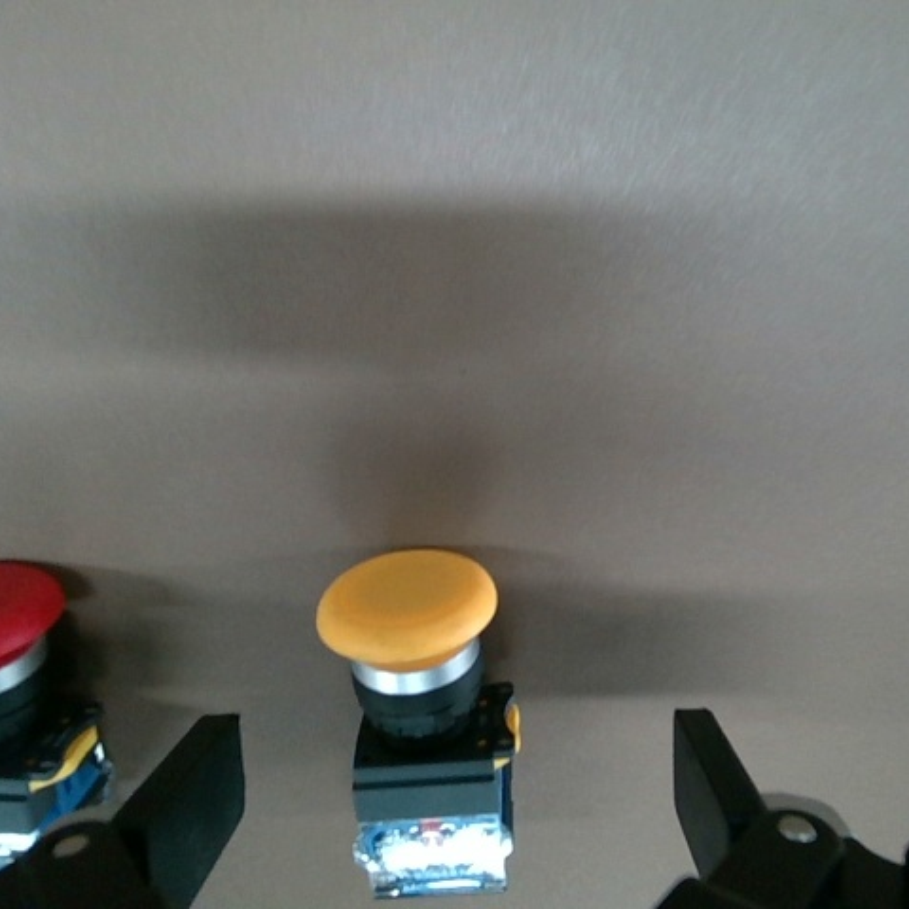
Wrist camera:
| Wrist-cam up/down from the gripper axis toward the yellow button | up |
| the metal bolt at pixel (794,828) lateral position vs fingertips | 5cm to the right |
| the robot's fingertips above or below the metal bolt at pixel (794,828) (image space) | above |
